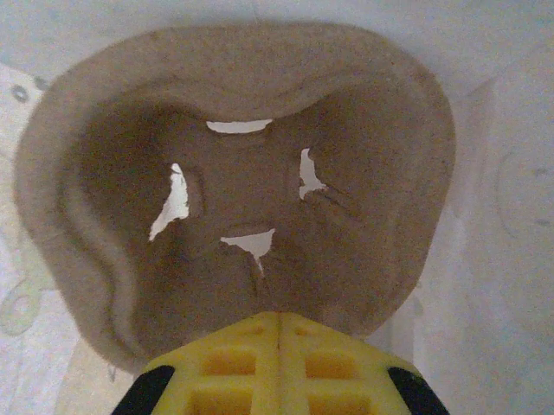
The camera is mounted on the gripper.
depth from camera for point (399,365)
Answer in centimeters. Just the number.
6.5
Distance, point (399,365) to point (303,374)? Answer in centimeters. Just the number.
1.9
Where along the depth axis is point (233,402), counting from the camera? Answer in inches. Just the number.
2.4
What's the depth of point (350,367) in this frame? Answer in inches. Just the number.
2.7
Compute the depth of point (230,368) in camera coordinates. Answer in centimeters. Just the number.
7.3
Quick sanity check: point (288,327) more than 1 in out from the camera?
Yes.
